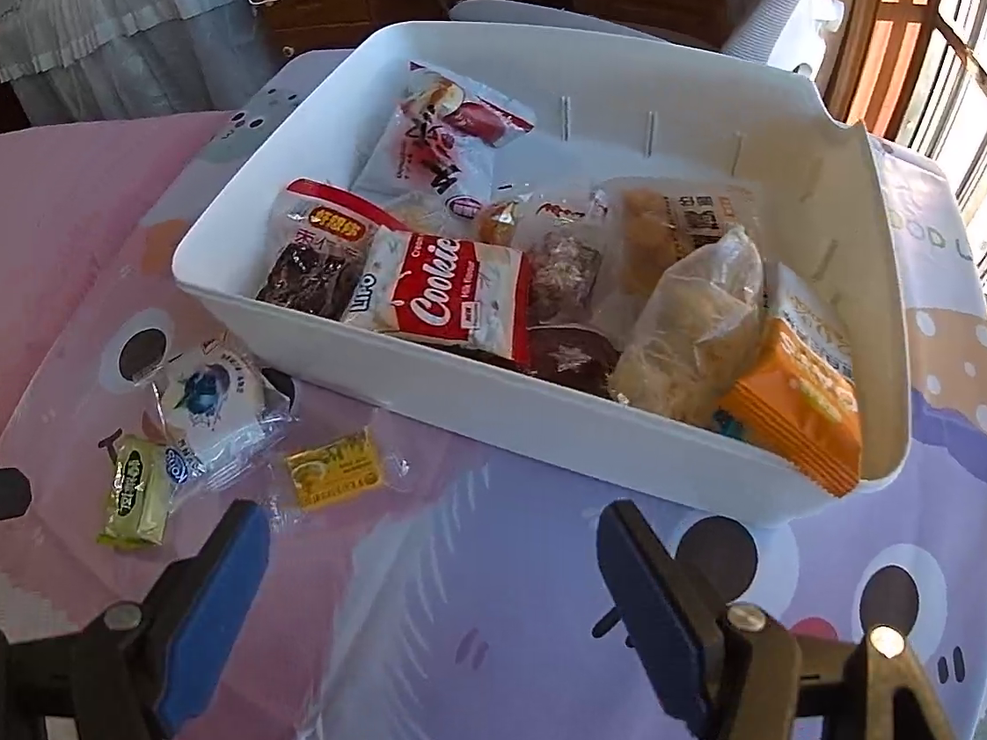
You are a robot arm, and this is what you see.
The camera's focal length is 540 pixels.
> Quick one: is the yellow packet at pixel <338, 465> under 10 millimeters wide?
no
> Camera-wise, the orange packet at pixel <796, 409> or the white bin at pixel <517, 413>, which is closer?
Looks like the orange packet.
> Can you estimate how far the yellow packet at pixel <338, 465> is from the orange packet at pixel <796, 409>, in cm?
About 18.4 centimeters apart.
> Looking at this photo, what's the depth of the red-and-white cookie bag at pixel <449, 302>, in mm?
225 millimeters from the camera.
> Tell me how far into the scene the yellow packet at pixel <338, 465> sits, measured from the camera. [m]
It's about 0.236 meters away.
